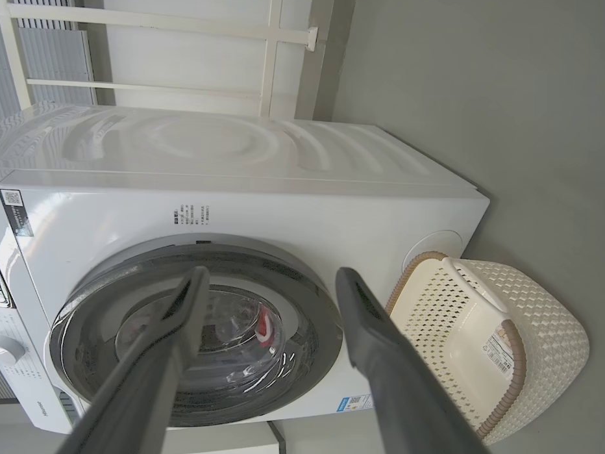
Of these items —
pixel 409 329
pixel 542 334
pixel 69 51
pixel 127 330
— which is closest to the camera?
pixel 542 334

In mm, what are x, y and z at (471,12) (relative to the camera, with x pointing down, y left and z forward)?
(-396, -310, 640)

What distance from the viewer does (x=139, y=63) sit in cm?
118.9

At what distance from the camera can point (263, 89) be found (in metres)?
1.30

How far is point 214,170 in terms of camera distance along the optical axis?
497 millimetres

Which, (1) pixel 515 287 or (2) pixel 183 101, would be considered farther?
(2) pixel 183 101

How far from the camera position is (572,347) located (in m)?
0.40

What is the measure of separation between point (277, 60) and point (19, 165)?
1.12 meters

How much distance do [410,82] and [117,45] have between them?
1.05 metres

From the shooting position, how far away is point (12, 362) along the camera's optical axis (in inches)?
18.38

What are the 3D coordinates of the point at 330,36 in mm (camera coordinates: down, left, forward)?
(-646, -91, 1138)

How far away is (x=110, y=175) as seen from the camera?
420mm

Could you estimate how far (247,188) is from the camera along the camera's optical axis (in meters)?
0.46

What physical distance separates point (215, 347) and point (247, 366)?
0.09m

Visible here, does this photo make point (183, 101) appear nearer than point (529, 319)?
No

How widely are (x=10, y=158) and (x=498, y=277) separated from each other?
2.379 ft

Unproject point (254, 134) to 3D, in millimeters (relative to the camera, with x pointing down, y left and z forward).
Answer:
(-215, 114, 745)

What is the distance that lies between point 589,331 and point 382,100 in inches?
28.50

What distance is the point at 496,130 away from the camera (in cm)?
57.9

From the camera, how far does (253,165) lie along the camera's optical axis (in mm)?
547

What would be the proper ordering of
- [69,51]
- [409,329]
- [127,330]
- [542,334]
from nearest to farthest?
1. [542,334]
2. [127,330]
3. [409,329]
4. [69,51]

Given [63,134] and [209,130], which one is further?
[209,130]

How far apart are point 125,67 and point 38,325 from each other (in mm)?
1095
